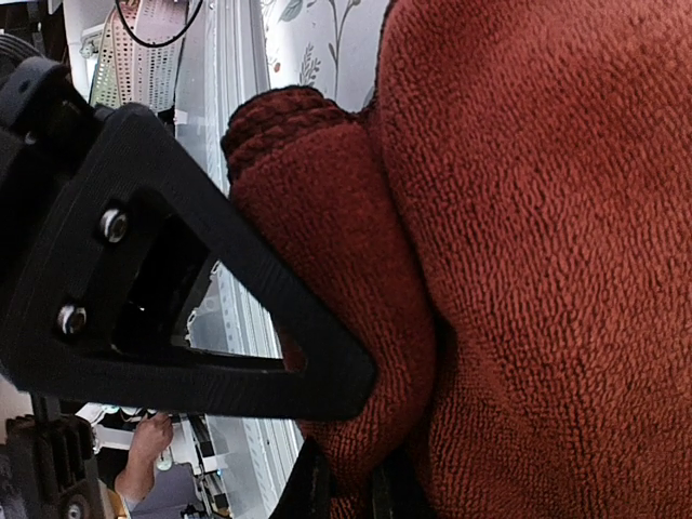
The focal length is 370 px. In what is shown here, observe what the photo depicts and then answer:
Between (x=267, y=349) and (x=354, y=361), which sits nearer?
(x=354, y=361)

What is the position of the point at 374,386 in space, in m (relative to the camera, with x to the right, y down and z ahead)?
(0.006, 0.027, 0.074)

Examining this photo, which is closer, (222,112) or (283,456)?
(283,456)

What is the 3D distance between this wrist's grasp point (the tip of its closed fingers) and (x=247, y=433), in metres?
0.231

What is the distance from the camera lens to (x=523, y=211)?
0.053 metres

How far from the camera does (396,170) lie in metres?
0.070

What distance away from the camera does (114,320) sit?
0.069 m

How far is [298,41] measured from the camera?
0.148 meters

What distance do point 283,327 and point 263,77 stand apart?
177 millimetres

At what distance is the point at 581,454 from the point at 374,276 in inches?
2.00

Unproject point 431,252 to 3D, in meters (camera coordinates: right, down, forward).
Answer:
(0.015, -0.001, 0.067)

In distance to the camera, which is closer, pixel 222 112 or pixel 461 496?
pixel 461 496

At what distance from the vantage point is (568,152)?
0.047 meters

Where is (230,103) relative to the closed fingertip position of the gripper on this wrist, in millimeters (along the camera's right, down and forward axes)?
(-91, -171, 164)

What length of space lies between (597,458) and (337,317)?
5.6cm

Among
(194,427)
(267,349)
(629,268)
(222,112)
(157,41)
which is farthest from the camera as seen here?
(194,427)

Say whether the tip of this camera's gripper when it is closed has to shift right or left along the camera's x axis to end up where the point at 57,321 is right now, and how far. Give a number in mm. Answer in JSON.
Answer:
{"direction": "left", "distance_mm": 57}

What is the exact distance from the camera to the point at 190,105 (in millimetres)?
482

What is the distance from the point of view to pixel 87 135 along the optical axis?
2.61 inches

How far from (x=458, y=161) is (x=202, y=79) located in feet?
1.386

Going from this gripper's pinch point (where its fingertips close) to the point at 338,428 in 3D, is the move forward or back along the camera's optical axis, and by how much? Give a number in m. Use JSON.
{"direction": "back", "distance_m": 0.019}

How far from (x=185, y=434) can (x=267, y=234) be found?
964 mm

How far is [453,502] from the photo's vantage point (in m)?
0.069

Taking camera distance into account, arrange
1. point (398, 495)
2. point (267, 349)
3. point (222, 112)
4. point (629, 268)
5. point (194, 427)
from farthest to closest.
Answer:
point (194, 427)
point (222, 112)
point (267, 349)
point (398, 495)
point (629, 268)

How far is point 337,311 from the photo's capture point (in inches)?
2.90

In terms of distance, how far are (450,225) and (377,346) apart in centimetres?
2.8

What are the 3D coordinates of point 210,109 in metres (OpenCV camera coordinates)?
(-0.134, -0.143, 0.323)
